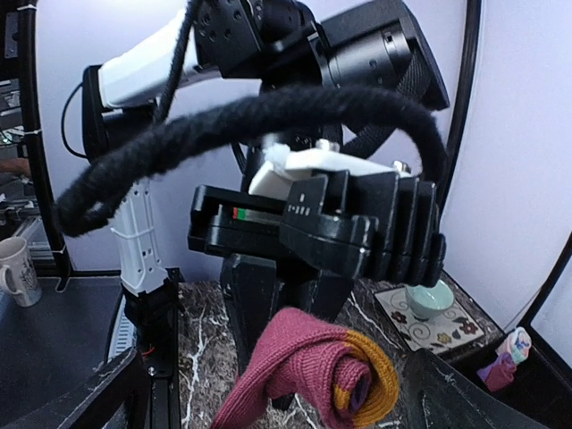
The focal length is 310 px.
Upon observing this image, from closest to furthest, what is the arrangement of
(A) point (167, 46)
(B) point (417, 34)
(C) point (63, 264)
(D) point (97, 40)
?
(B) point (417, 34) < (A) point (167, 46) < (D) point (97, 40) < (C) point (63, 264)

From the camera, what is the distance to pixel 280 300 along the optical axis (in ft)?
0.439

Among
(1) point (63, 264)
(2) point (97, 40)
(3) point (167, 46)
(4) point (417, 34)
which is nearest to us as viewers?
(4) point (417, 34)

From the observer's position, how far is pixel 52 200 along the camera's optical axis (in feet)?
1.788

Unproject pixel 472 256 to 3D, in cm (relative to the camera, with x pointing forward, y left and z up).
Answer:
(69.8, -51.8, -11.2)

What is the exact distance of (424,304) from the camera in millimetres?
612

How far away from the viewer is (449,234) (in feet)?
2.593

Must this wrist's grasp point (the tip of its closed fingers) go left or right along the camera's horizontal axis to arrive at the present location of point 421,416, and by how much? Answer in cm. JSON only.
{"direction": "right", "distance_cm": 4.7}

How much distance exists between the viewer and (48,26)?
39.5cm

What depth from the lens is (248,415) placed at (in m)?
0.103

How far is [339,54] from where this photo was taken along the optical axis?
0.148 metres

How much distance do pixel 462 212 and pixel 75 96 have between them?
3.154 feet

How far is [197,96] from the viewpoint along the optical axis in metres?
0.549

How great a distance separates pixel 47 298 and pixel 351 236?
2.464ft

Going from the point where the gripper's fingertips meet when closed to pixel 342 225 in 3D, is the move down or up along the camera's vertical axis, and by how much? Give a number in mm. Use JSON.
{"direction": "up", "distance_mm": 50}

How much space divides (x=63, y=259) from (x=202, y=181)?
39.2cm

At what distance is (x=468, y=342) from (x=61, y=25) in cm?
104.4

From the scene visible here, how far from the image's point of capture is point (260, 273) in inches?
4.90

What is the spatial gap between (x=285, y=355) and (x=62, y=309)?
2.150ft

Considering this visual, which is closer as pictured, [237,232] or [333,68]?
[237,232]

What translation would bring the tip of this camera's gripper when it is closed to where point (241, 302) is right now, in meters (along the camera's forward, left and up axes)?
(0.030, 0.015, 0.015)

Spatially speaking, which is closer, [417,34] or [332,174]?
[332,174]

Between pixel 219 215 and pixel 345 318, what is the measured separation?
1.830 feet

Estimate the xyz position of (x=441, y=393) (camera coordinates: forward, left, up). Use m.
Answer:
(0.070, -0.048, -0.052)

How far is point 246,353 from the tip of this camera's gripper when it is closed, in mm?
39

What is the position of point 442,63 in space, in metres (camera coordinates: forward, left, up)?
(0.644, -0.425, 0.388)
